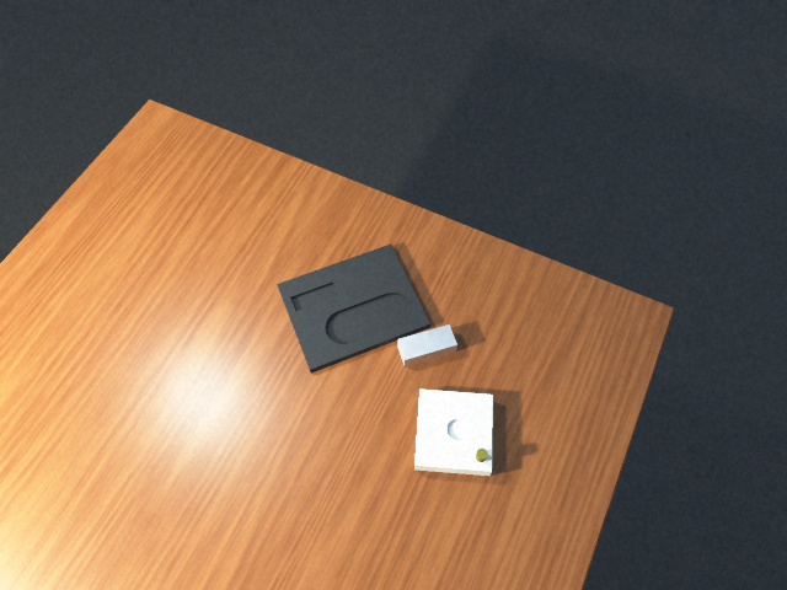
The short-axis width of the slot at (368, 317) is 4.5 centimeters.
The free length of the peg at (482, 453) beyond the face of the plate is 1.3 centimeters.
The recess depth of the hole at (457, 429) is 0.4 centimeters.
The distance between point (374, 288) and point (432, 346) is 10.7 centimeters.
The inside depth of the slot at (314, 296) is 0.5 centimeters.
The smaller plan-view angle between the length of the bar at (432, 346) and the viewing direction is 73 degrees.
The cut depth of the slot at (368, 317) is 0.6 centimeters.
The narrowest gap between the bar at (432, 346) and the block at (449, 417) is 3.7 centimeters.
